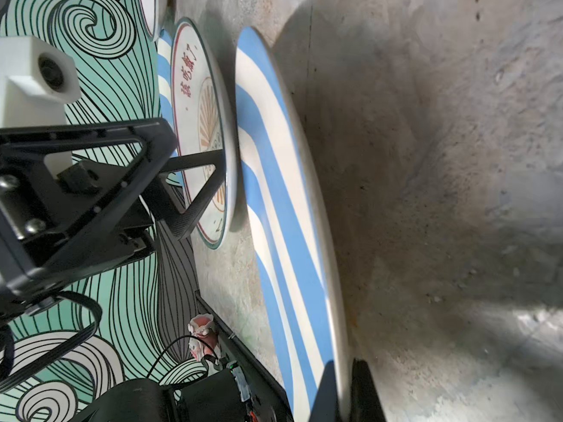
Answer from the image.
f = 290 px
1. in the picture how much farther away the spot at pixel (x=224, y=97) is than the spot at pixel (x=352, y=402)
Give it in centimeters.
about 15.1cm
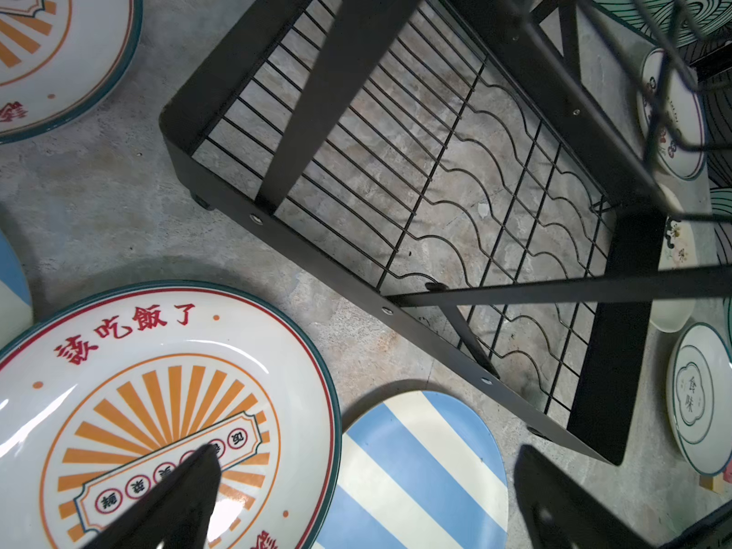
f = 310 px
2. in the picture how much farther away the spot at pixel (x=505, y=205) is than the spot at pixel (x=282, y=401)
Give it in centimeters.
about 10.7cm
